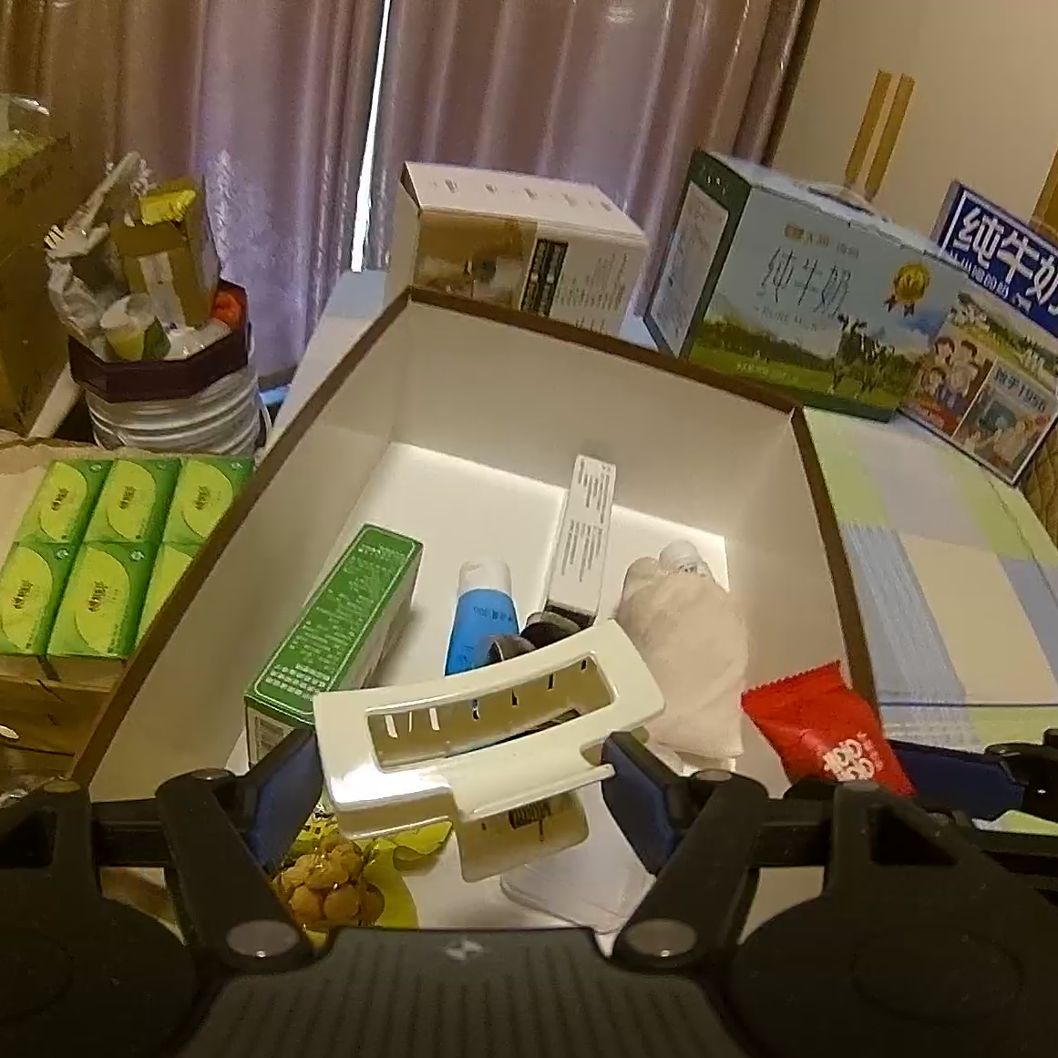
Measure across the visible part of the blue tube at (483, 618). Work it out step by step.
True size ~ 3.1 cm
Edges: (453, 614), (517, 624)
Size in pixels = sqrt((517 - 453)**2 + (624 - 614)**2) = 65 px
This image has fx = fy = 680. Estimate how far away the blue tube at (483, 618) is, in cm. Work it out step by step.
Distance from the camera = focal length * true size / size in pixels = 680 * 3.1 / 65 = 32.4 cm
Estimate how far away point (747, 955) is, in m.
0.054
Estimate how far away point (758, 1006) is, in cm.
4.8
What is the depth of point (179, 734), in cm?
21.1
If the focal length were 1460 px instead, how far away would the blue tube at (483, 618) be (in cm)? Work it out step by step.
Distance from the camera = focal length * true size / size in pixels = 1460 * 3.1 / 65 = 69.6 cm
